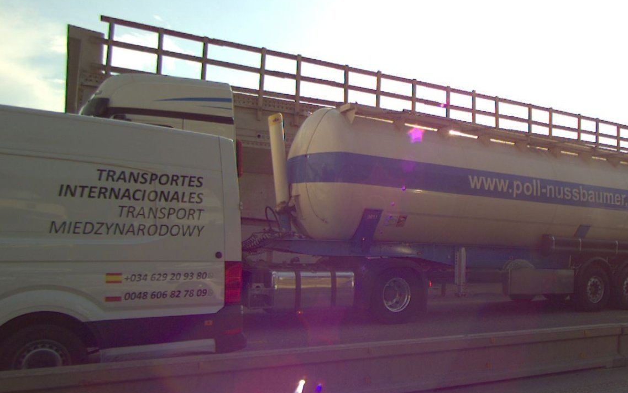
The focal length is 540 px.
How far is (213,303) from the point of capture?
5.52 meters

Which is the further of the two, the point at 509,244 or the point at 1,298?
the point at 509,244

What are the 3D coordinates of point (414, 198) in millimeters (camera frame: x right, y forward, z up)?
(1866, 9935, -31)

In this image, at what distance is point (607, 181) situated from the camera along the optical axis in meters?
12.2

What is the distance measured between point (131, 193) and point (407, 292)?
6.16m

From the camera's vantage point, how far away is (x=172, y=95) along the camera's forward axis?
8264mm

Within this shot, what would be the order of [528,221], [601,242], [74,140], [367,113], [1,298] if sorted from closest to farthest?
1. [1,298]
2. [74,140]
3. [367,113]
4. [528,221]
5. [601,242]

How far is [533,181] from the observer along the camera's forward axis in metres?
11.3

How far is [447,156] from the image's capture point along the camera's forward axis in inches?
406

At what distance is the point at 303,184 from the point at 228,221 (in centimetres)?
484

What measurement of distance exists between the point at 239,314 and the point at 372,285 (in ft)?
14.2

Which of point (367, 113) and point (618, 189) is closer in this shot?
point (367, 113)

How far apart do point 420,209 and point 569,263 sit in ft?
15.3

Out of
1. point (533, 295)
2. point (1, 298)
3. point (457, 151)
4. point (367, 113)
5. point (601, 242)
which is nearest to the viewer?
point (1, 298)

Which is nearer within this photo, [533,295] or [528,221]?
[528,221]

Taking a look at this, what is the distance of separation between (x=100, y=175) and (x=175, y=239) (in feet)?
2.78

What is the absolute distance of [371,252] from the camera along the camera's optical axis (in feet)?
32.8

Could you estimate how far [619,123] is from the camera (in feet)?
73.5

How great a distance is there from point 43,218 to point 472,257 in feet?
27.5

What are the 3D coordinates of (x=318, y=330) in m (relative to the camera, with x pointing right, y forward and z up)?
(0.08, 8.62, -2.05)

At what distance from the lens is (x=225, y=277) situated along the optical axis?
18.3 ft

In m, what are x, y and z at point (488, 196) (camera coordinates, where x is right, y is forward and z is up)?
(3.50, 10.62, 0.01)

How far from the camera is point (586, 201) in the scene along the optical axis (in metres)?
11.8
